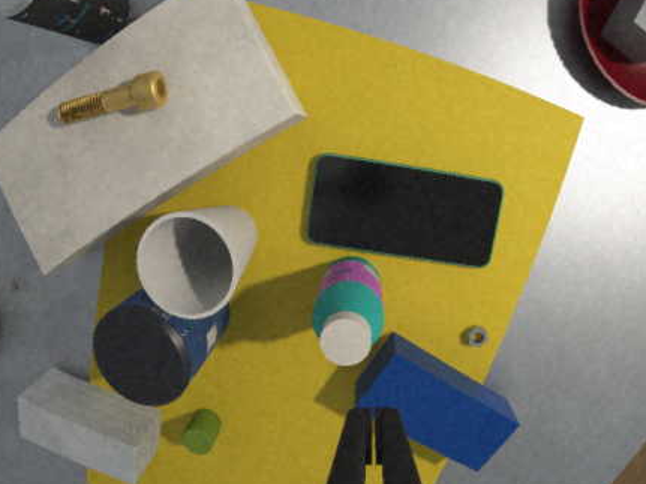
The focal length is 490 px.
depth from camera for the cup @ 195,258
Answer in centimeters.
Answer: 37.2 cm.
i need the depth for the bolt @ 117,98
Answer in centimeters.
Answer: 29.7 cm.
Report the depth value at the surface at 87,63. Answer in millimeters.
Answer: 313 mm.
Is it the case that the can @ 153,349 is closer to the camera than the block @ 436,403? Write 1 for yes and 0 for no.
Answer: 1
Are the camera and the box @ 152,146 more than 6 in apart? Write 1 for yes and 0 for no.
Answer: 1
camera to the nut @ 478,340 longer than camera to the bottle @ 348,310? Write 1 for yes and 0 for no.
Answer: 1
